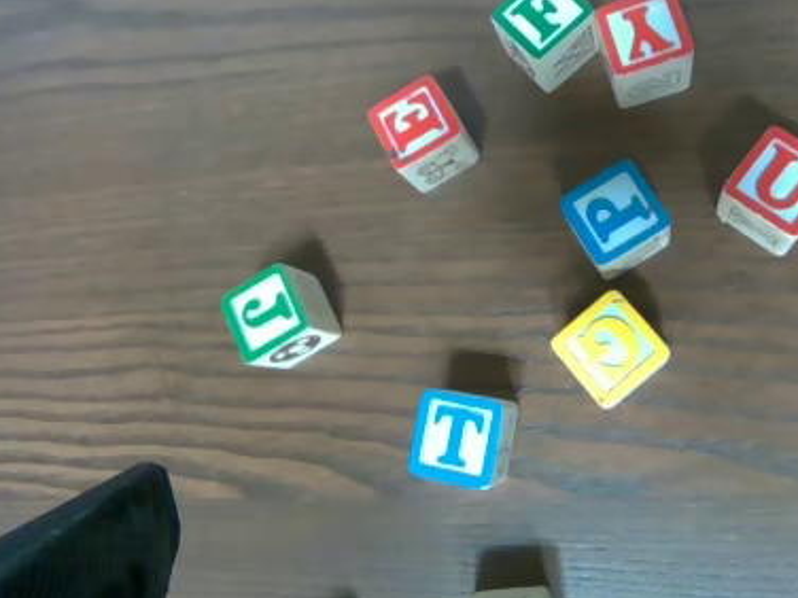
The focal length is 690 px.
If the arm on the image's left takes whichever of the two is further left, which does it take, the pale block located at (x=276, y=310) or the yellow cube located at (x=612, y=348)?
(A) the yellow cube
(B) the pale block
(B)
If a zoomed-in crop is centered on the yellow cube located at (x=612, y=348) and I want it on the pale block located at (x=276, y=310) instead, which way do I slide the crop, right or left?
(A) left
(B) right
(A)
